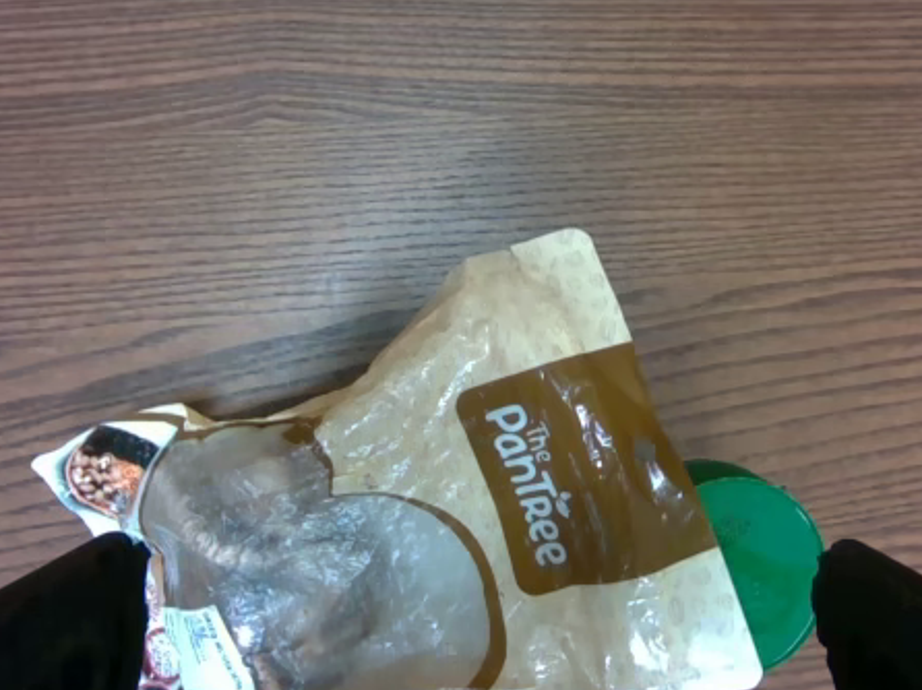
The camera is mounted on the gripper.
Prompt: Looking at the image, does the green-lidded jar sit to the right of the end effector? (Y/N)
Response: Y

